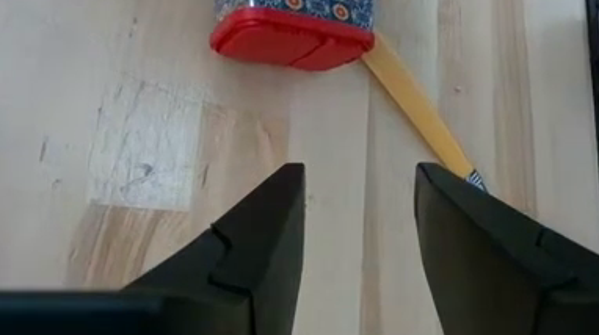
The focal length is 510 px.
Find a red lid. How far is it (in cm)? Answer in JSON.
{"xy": [262, 35], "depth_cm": 20.7}
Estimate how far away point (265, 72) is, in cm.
24.4
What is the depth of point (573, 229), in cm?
32.0
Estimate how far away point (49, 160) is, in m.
0.194
